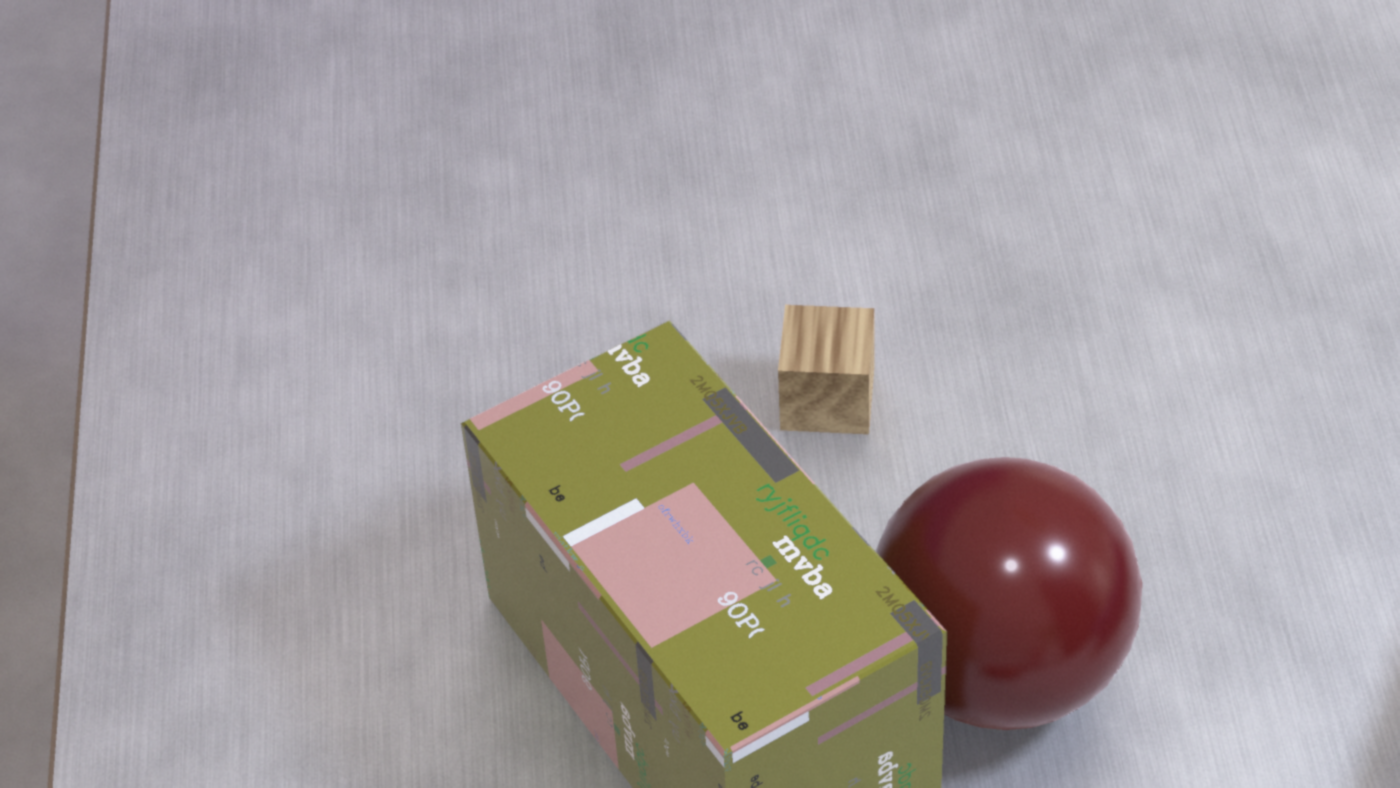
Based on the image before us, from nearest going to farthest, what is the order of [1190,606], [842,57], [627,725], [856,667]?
[856,667] → [627,725] → [1190,606] → [842,57]

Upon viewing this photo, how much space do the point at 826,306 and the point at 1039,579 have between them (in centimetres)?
14.7

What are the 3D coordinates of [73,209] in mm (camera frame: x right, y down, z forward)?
(-401, -118, 1819)

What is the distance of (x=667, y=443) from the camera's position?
73.0cm

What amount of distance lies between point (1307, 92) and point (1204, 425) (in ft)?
0.491

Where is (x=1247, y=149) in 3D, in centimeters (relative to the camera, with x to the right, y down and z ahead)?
(17.4, -7.8, 90.2)

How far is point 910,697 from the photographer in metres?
0.697

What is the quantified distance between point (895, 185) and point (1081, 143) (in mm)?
62

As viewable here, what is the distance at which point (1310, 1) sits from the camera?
0.948 meters

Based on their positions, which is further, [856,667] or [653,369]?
[653,369]

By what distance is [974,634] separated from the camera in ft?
2.331

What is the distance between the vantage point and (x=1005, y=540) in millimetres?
711

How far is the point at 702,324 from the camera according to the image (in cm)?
86.1

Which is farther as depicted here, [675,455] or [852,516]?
[852,516]

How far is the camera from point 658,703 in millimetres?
693

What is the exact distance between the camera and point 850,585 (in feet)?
2.285

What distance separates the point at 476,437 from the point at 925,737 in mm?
138
